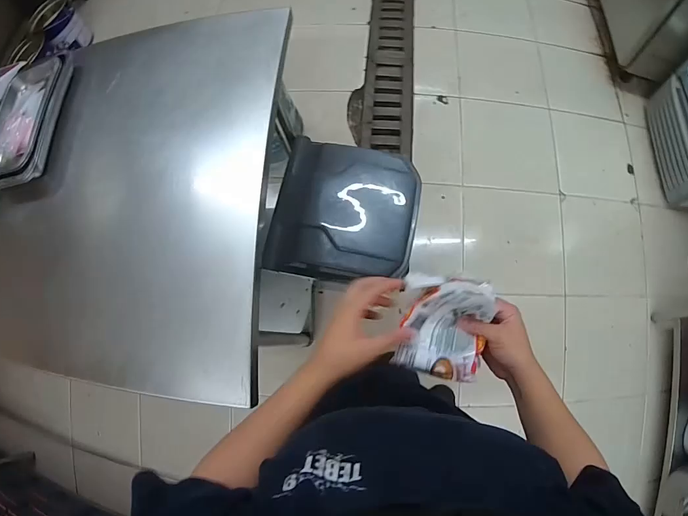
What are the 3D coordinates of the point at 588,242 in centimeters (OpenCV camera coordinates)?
(91.5, -5.7, 132.0)

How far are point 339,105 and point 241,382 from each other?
4.093 feet

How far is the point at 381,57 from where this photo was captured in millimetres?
1531

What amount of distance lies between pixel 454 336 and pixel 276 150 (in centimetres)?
72.2

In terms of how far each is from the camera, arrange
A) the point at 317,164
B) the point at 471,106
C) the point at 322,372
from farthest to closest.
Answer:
1. the point at 471,106
2. the point at 317,164
3. the point at 322,372

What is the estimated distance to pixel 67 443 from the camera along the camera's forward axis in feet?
4.338

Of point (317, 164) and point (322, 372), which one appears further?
point (317, 164)

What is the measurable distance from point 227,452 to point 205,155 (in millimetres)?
436

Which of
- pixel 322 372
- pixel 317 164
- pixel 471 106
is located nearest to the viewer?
pixel 322 372

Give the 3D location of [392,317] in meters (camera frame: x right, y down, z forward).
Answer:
(0.059, 0.073, 0.491)

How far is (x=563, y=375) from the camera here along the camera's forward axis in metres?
1.221

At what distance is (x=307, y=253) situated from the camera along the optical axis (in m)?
0.891

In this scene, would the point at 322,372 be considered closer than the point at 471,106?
Yes

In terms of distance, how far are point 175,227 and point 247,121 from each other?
7.83 inches

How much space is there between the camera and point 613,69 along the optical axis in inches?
56.01

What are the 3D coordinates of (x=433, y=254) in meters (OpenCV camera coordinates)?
(0.308, -0.010, 1.377)

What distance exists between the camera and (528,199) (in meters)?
1.394

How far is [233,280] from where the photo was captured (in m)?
0.552

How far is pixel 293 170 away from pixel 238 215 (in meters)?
0.412

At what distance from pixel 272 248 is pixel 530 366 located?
0.644 metres

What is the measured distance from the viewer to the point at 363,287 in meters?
0.454

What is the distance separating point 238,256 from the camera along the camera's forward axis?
1.831ft
